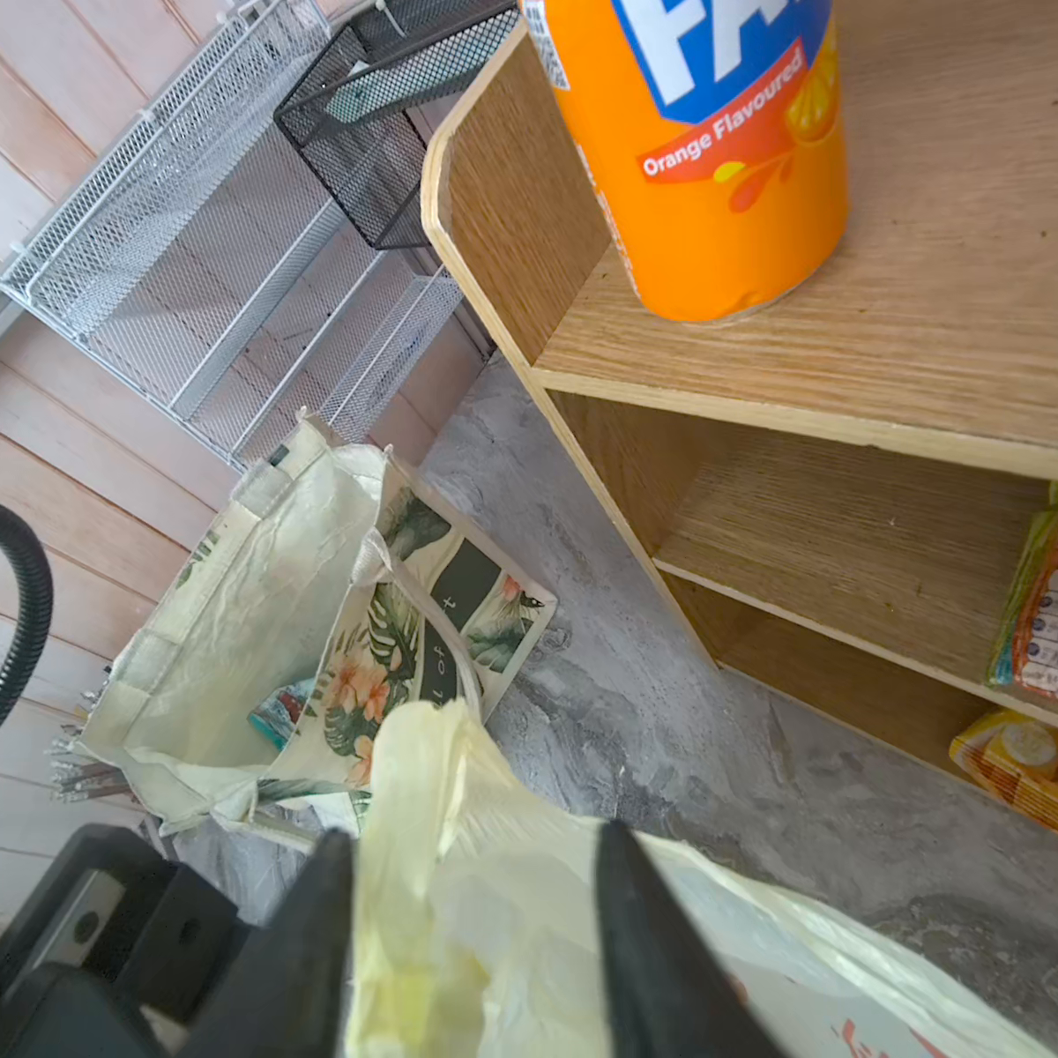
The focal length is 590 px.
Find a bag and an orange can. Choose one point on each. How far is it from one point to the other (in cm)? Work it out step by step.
Bag: at (344, 538), depth ≈ 52.1 cm
Orange can: at (696, 90), depth ≈ 13.3 cm
Gap across the image ≈ 19.4 cm
Depth gap = 52.1 - 13.3 = 38.8 cm
Distance = √(gap across the image² + depth gap²) = √(19.4² + 38.8²) = 43.4 cm
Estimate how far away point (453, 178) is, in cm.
18.9
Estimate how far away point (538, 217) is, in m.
0.21
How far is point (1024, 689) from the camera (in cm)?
22.2
